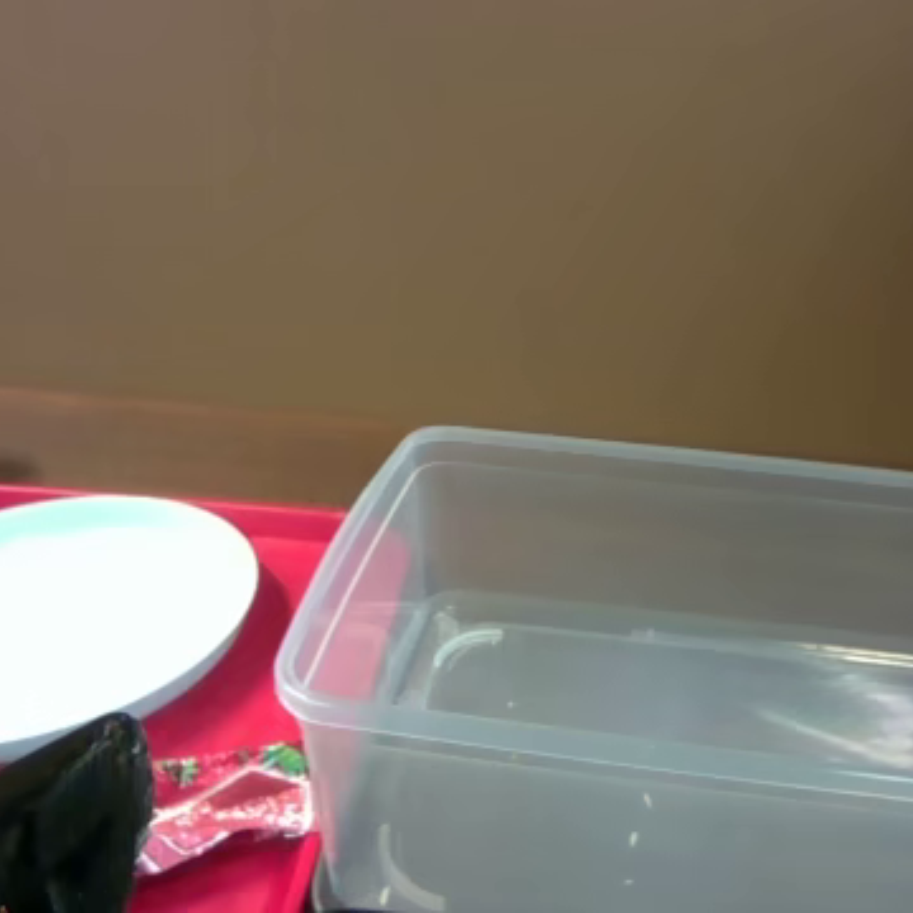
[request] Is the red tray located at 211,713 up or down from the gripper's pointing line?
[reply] down
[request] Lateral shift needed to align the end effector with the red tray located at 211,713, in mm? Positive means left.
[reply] +140
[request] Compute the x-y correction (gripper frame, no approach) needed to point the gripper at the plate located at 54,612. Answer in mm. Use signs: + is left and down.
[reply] +234, +158
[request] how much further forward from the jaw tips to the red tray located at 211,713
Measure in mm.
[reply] 192
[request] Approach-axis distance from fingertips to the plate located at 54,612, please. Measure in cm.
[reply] 24.7
